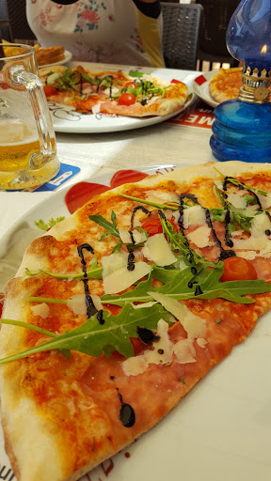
what's the real distance the pizza on white plate @ x=113, y=92 to the white ceramic plate @ x=108, y=120 0.125 m
Compare the depth of the white ceramic plate @ x=108, y=120 and pixel x=31, y=115; which is closer to the camera? pixel x=31, y=115
Does the pizza on white plate @ x=113, y=92 or pixel x=42, y=248 sit farther from the camera? the pizza on white plate @ x=113, y=92
Tell me the distance between the camera and pixel x=209, y=177. 0.687 m
How far away from the viewer does pixel x=254, y=151 sit? 0.738 m
